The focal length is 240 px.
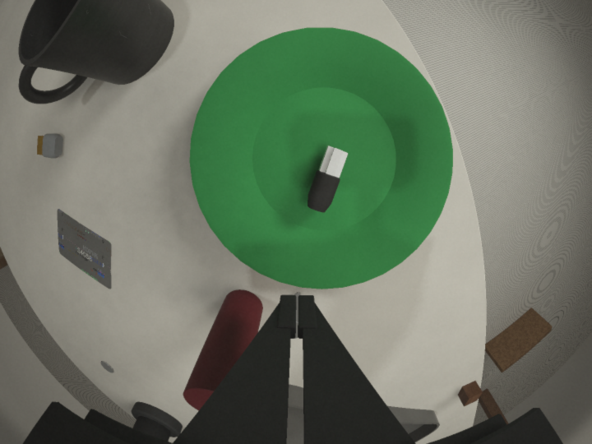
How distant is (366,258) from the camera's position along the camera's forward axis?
14.3 centimetres

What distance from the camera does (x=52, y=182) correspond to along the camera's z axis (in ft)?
0.469

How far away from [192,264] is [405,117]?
174mm

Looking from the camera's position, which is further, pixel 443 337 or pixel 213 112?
pixel 443 337

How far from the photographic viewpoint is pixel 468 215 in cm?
14.8

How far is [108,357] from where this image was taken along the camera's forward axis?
8.28 inches

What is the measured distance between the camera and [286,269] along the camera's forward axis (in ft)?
0.473

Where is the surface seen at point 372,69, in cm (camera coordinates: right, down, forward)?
(4.3, -8.7, 11.1)

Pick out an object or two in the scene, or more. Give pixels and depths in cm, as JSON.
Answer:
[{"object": "coin", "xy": [107, 367], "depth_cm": 21.6}, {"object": "plug", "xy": [326, 179], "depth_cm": 12.6}, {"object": "plate", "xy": [287, 140], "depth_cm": 13.3}, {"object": "card", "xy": [85, 248], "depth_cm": 16.1}, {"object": "cylinder", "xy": [224, 344], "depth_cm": 11.3}, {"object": "cube", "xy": [469, 393], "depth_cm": 20.3}]

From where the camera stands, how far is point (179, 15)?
108 mm

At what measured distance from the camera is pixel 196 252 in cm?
15.9

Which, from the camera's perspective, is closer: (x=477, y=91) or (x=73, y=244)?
(x=73, y=244)

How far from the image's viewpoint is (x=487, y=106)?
0.714 metres

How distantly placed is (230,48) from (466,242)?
22.0 centimetres

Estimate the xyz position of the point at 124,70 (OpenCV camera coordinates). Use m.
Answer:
(-0.110, -0.097, 0.102)

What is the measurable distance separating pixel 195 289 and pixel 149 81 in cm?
15.9

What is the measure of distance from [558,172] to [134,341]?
74.73 inches

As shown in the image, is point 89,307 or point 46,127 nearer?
point 46,127
